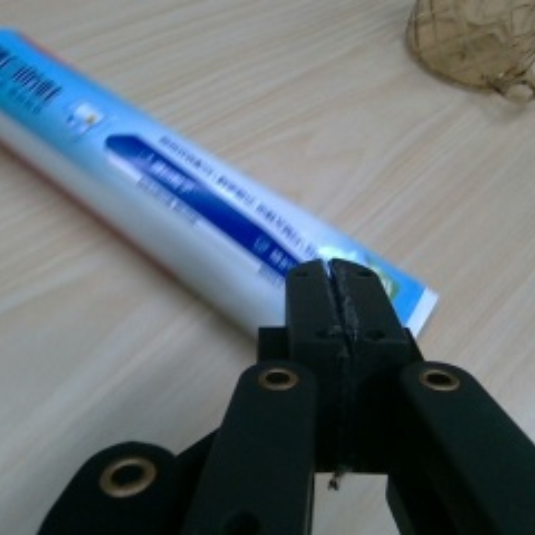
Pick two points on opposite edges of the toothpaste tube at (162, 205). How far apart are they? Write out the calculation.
Actual size ≈ 3.9 cm
Edges: (139, 244), (198, 148)
Apparent size = √((198 − 139)² + (244 − 148)²) = 113 px
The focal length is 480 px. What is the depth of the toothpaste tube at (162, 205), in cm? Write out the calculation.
Distance = focal length × actual size / apparent size = 480 × 3.9 / 113 = 16.6 cm
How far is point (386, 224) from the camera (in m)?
0.198
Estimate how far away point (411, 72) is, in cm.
25.9
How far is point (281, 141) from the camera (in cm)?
21.5
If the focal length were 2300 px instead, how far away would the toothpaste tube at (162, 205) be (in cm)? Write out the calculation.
Distance = focal length × actual size / apparent size = 2300 × 3.9 / 113 = 79.4 cm
